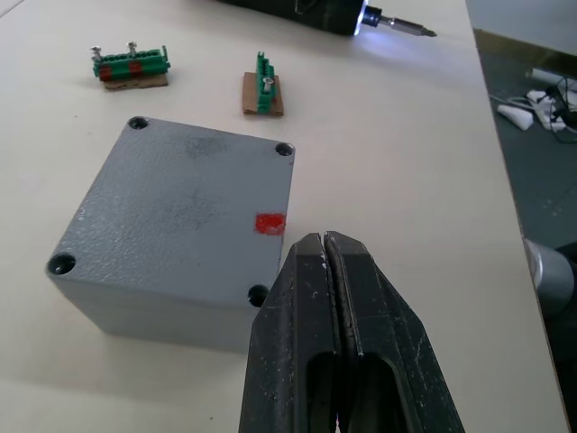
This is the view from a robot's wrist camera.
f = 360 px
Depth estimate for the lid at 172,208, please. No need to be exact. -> 5 in
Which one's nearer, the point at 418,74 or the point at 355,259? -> the point at 355,259
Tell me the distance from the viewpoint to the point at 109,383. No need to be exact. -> 5 in
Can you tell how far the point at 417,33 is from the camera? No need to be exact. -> 13 in
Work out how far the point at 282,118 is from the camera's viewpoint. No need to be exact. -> 10 in
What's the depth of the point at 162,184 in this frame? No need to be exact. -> 5 in
